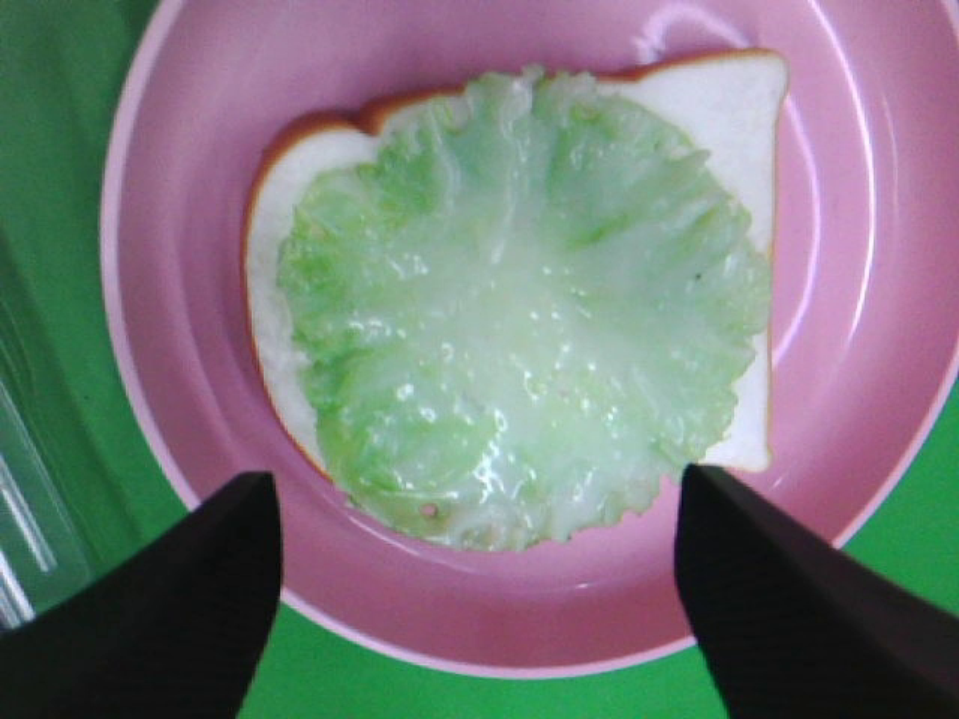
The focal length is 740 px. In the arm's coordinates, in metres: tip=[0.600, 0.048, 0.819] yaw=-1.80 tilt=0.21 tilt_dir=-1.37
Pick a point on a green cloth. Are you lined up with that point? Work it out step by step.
Green cloth: pixel (65, 51)
Going straight down, the gripper lands at: (423, 389)
Error right in the picture ≈ -0.077 m
Error up in the picture ≈ 0.075 m
Picture right, in the arm's axes = (cos(yaw), sin(yaw)) = (cos(-1.80), sin(-1.80)) = (-0.227, -0.974)
Picture up, in the arm's axes = (-sin(yaw), cos(yaw)) = (0.974, -0.227)
Move = error right · picture right + error up · picture up = -0.077 · (-0.227, -0.974) + 0.075 · (0.974, -0.227) = (0.091, 0.058) m
Goal = tip + move = (0.600, 0.048) + (0.091, 0.058) = (0.691, 0.106) m
Distance to move = √(0.091² + 0.058²) = 0.108 m
Lined up (within 0.02 m)? 0.108 ≥ 0.02, so no
